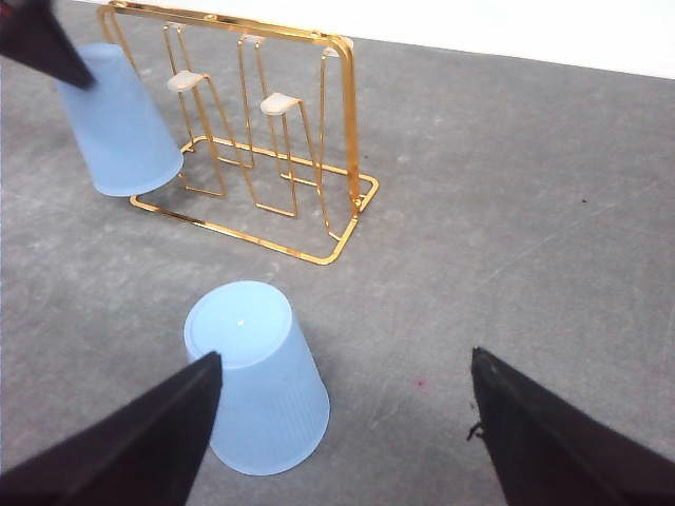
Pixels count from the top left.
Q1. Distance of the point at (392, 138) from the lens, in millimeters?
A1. about 540 millimeters

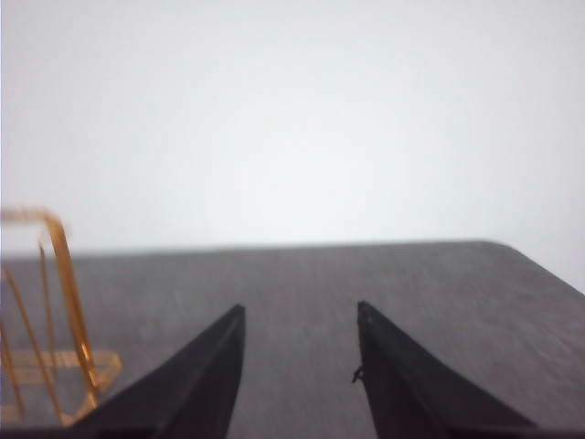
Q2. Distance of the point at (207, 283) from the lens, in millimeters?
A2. about 541 millimeters

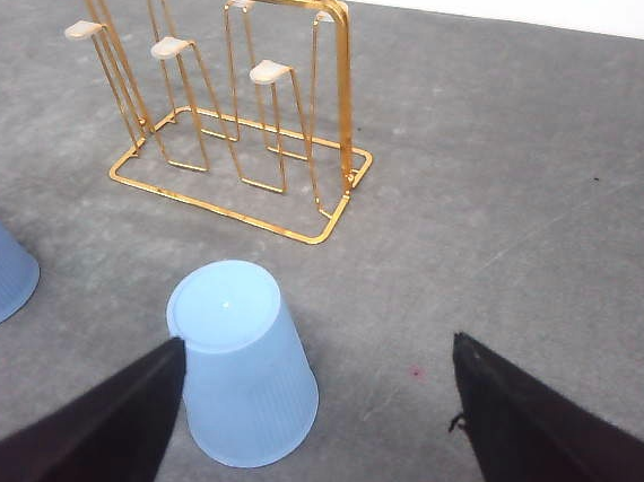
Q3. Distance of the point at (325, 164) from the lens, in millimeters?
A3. about 484 millimeters

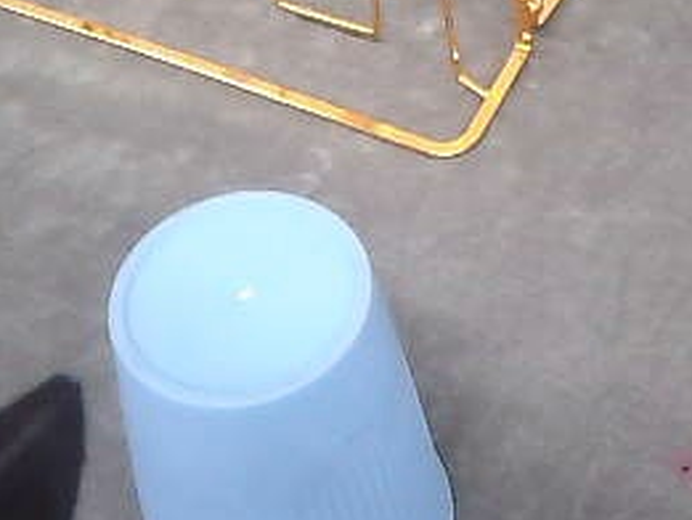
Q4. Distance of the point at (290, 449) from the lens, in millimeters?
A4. about 253 millimeters

